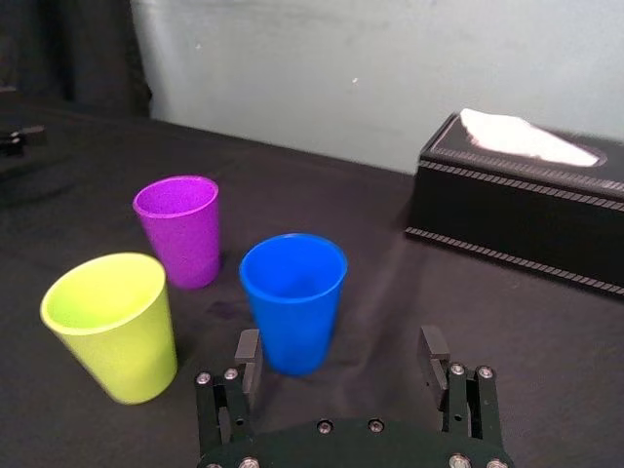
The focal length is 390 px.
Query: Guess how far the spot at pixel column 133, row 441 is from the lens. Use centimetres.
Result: 22.8
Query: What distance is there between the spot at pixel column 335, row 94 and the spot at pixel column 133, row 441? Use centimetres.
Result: 71.7
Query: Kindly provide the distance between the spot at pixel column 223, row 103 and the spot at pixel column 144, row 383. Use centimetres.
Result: 84.0
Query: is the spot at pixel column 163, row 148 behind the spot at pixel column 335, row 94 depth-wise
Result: No.
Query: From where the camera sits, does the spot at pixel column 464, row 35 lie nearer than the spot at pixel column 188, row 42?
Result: Yes.
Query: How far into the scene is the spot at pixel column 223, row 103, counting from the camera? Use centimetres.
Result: 94.8
